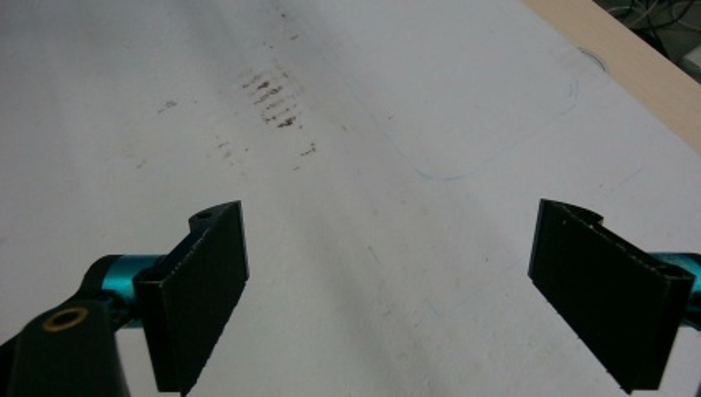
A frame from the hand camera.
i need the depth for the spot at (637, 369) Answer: 6.7 cm
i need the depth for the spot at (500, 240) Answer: 25.3 cm
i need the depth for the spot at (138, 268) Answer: 7.4 cm
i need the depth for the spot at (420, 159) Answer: 27.9 cm
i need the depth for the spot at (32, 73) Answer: 31.7 cm
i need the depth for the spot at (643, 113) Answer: 29.4 cm
